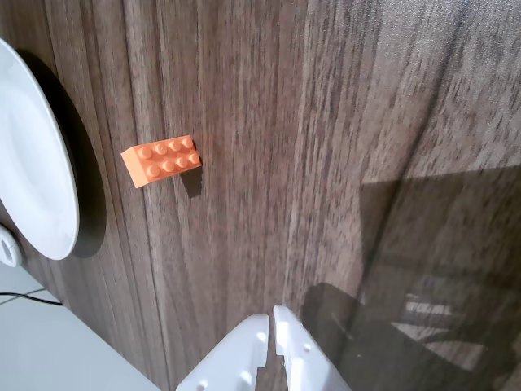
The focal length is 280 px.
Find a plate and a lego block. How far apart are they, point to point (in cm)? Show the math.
Plate: pixel (32, 163), depth ≈ 26.3 cm
Lego block: pixel (161, 160), depth ≈ 12.5 cm
Difference in the image plane ≈ 15.8 cm
Depth difference = 26.3 - 12.5 = 13.8 cm
Straight-line distance = sqrt(difference in the image plane^2 + depth difference^2) = sqrt(15.8^2 + 13.8^2) = 21.0 cm
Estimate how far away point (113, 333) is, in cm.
30.9
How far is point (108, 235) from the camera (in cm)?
23.8
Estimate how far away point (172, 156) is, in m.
0.13
